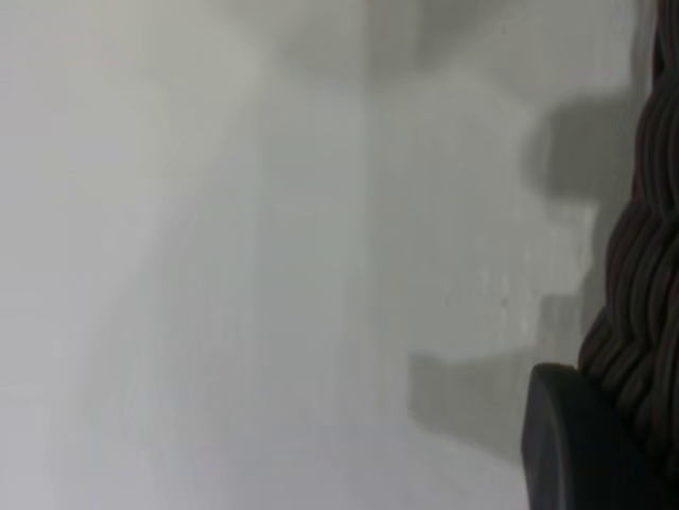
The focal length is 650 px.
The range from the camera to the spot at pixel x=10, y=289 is 261mm.
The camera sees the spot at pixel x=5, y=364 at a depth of 267mm.
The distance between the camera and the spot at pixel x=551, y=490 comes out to 109mm.
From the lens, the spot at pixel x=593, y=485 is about 87mm away.
